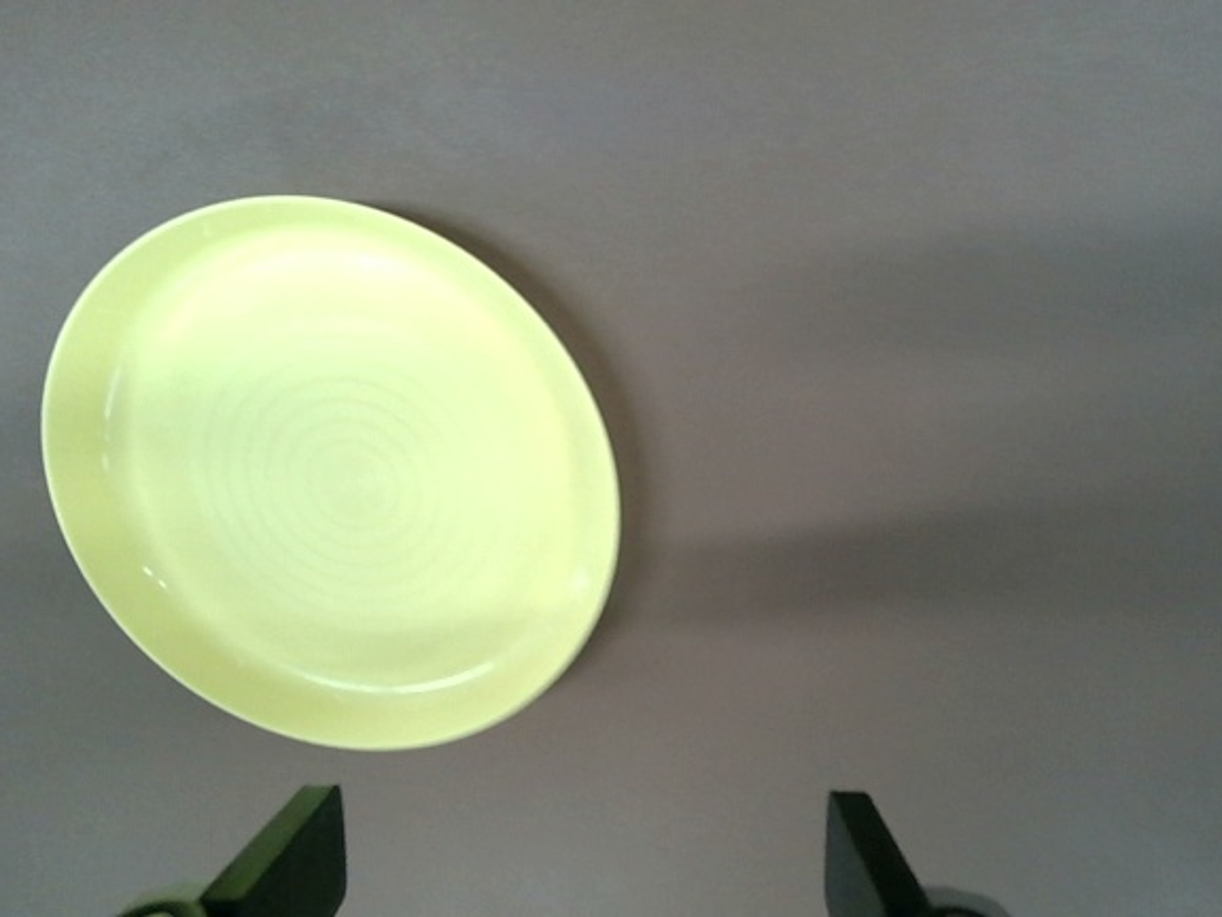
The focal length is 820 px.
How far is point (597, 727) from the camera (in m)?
0.310
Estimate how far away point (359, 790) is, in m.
0.328
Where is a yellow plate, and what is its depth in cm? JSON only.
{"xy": [329, 465], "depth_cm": 27.3}
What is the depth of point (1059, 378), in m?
0.254
